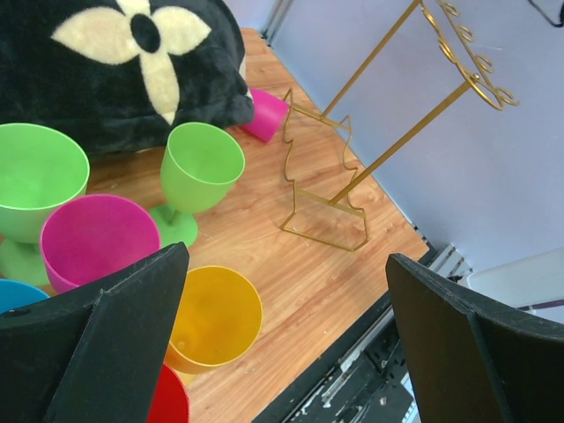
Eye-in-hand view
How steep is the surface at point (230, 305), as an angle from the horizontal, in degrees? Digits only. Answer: 81
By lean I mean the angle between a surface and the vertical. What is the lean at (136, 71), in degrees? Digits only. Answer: 35
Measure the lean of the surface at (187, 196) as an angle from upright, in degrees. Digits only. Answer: 9
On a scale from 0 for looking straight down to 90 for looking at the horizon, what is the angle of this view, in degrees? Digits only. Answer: 44
